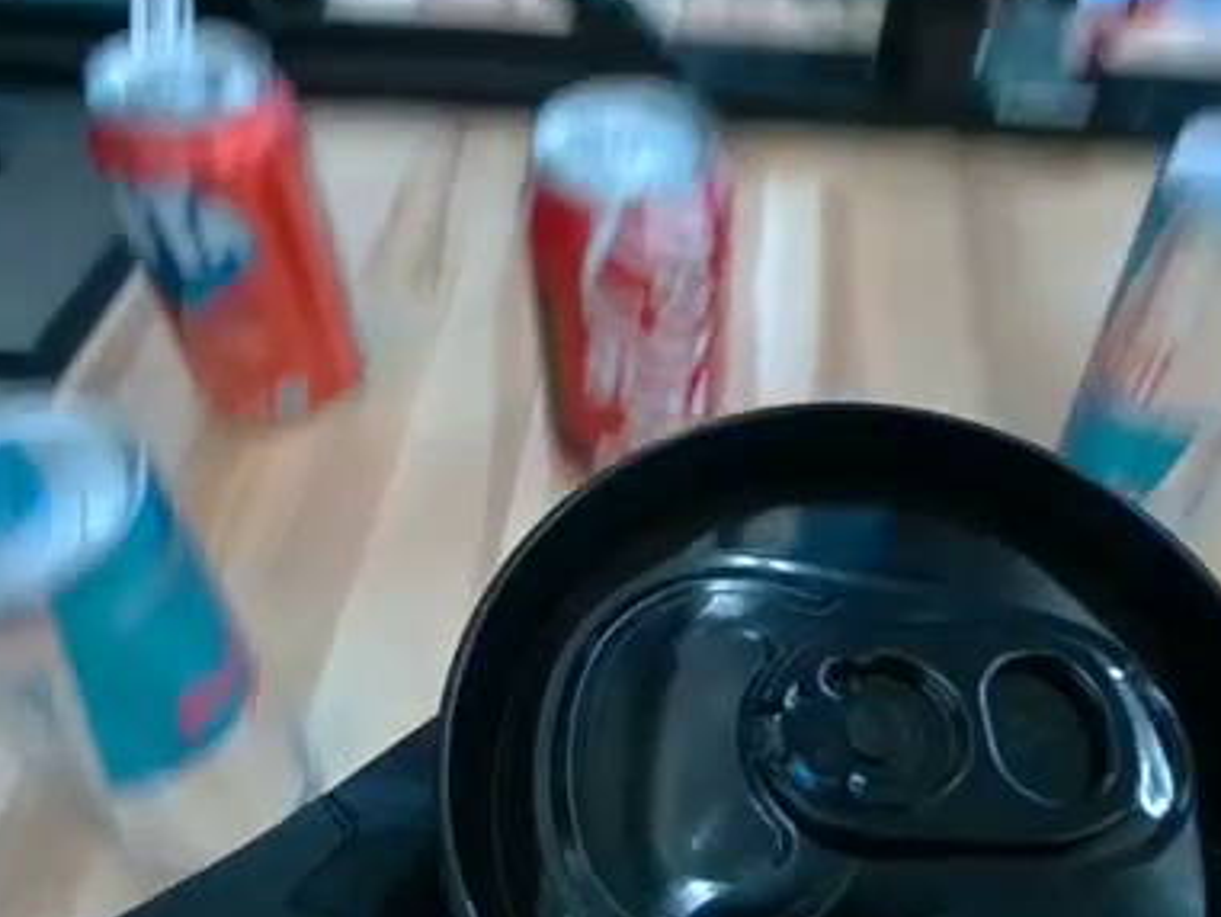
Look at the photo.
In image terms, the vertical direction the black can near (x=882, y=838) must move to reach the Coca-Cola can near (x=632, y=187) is up.
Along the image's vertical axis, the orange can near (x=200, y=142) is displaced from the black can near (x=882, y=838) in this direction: up.
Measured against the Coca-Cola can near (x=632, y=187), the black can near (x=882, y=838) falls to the right in the image.
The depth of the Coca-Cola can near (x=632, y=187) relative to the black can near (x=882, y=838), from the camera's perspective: farther.
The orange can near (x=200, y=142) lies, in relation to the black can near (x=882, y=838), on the left side of it in the image.
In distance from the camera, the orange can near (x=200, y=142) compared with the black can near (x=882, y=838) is farther.
